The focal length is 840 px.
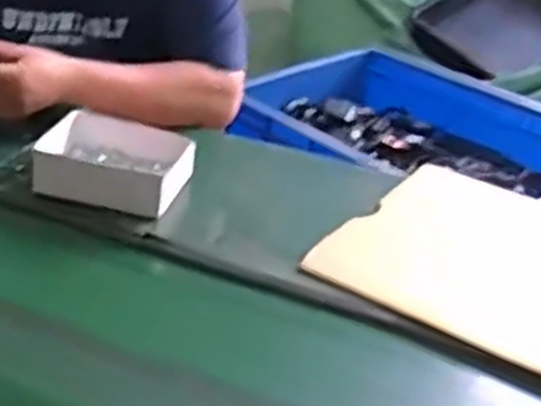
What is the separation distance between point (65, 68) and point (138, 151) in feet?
0.510

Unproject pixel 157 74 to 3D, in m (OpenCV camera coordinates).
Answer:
(-0.162, -0.181, 1.188)

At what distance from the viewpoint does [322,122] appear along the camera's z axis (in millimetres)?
1589

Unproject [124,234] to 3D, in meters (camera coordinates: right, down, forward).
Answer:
(-0.176, 0.038, 0.993)

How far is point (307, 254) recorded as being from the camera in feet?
3.221

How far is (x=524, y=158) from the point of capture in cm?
158.6

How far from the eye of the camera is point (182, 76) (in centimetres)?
120.9

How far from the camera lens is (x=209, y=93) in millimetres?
1233

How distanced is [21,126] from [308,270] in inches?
18.49

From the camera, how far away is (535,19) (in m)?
2.234

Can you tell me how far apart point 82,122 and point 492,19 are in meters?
1.412

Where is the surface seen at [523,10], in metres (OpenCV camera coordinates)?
(0.582, -0.457, 2.234)

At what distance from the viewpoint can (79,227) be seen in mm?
1018

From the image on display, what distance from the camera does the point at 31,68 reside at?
1130 mm

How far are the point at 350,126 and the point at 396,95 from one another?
7.59 inches

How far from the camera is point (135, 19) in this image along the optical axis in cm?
131.1
